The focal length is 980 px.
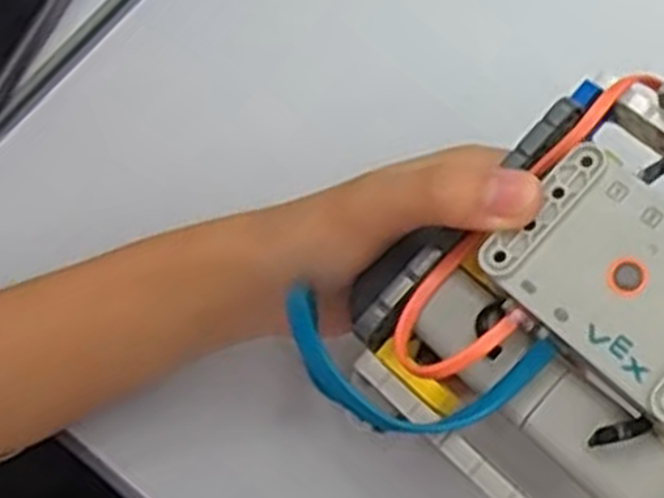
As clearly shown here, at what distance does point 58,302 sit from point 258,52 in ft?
0.58

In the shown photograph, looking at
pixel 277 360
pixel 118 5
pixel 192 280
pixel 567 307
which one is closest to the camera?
pixel 567 307

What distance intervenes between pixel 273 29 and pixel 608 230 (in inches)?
10.48

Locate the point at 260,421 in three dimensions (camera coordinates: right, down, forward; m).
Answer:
(-0.026, 0.069, 0.411)

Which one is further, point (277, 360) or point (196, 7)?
point (196, 7)

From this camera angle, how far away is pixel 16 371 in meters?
0.38

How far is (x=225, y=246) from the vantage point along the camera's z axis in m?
0.34

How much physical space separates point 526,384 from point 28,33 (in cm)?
29.1

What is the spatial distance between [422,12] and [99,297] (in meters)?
0.23

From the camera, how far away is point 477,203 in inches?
10.89

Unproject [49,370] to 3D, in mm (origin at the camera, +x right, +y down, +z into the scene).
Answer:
(-99, 43, 382)

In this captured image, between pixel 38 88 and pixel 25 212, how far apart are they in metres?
0.06

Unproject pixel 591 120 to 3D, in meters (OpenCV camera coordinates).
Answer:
(0.083, -0.041, 0.304)

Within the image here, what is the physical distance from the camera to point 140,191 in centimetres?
49.4

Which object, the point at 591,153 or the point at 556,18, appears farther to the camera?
the point at 556,18

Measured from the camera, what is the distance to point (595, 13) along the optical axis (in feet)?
1.62

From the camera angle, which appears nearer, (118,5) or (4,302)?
(4,302)

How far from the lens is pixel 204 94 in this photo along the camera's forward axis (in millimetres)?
488

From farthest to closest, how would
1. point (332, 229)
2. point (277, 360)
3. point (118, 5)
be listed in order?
point (118, 5) > point (277, 360) > point (332, 229)

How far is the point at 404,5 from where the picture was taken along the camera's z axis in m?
0.50

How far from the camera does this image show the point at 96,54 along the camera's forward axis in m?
0.47

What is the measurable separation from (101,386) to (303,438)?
0.08 m

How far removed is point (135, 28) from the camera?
0.47 metres
